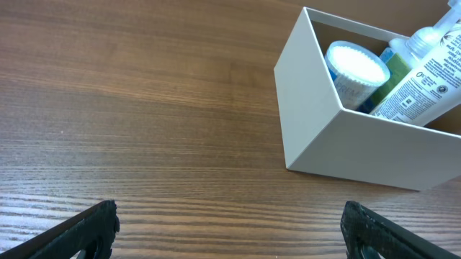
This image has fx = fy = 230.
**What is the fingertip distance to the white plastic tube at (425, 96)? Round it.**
25 centimetres

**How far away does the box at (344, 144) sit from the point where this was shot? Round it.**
22 centimetres

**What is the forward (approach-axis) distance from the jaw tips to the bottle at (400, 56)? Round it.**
23 centimetres

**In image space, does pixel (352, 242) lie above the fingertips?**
no

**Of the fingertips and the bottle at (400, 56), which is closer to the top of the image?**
the bottle at (400, 56)

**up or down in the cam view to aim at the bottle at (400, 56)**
up

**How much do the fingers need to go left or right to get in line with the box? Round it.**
right by 11 centimetres

